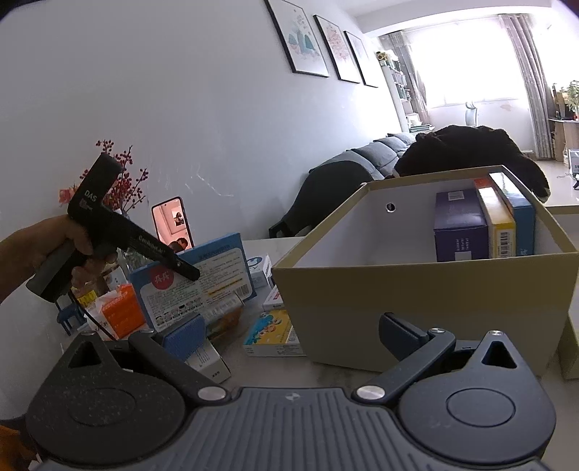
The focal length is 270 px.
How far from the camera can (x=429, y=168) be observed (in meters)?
0.847

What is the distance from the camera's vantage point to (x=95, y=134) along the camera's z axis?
0.628 metres

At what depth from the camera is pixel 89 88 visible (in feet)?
1.885

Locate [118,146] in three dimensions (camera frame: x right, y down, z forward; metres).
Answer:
(-0.559, -0.336, 0.697)

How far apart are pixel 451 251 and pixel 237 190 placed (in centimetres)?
96.6

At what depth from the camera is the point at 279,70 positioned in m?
1.335

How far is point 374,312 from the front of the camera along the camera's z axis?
193 millimetres

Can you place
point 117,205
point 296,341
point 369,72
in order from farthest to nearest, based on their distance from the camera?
1. point 369,72
2. point 117,205
3. point 296,341

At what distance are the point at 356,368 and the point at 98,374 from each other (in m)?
0.230

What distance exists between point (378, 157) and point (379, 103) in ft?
4.221

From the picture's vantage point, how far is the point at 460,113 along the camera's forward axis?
3.274 metres

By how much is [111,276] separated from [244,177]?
704mm

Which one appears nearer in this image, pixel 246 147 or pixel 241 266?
pixel 241 266

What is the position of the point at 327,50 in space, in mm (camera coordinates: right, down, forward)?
(302, -1693, 1813)

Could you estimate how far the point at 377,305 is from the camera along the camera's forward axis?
18.9cm

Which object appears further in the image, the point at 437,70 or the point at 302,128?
the point at 437,70

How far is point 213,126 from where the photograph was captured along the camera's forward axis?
100.1 cm

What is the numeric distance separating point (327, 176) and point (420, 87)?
12.040 feet

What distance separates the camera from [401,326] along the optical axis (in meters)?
0.107

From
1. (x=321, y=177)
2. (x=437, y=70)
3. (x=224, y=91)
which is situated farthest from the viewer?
(x=437, y=70)

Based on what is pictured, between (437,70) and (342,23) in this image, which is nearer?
(342,23)

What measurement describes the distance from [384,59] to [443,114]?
131.3 cm

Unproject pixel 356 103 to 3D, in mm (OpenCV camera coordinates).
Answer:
(592, -1351, 2165)
